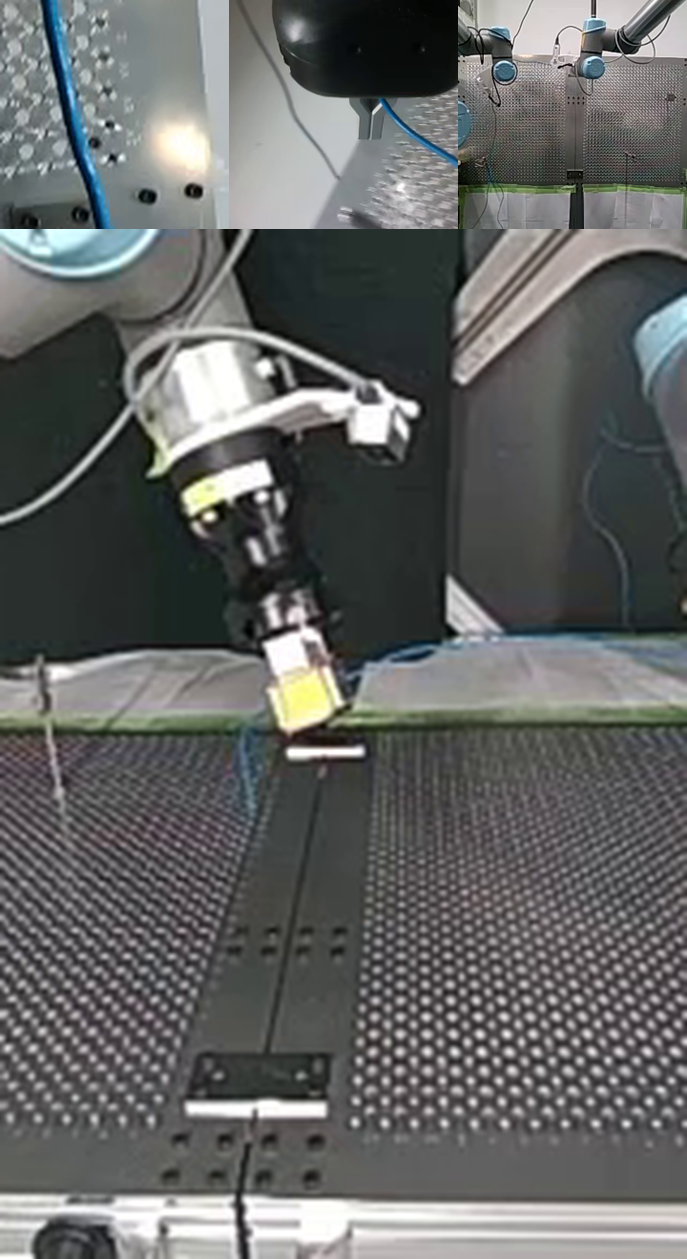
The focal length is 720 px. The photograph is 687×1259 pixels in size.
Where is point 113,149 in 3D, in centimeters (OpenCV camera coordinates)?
(-0.1, 2.1, 42.6)

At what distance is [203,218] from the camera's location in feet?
1.435

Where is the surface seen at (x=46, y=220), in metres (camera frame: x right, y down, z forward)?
(-0.039, 0.061, 0.412)

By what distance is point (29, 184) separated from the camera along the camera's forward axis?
416 millimetres

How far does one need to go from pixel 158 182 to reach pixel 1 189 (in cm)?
9.4

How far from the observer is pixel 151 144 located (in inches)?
16.96

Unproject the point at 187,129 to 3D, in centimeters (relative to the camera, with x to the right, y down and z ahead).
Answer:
(4.4, 0.9, 43.5)

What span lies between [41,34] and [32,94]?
0.114 ft

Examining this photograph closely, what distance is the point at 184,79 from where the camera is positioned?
0.435 m

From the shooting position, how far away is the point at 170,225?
0.433 meters

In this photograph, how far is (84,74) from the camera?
1.395 feet

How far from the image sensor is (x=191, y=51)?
17.18 inches

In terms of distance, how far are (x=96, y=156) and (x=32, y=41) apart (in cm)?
7.6

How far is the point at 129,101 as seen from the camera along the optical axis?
1.406ft

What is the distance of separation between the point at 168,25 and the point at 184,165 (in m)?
0.085

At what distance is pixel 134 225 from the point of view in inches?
16.86

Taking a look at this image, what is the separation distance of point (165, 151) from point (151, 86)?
0.130 feet

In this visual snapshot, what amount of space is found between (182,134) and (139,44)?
0.197 feet
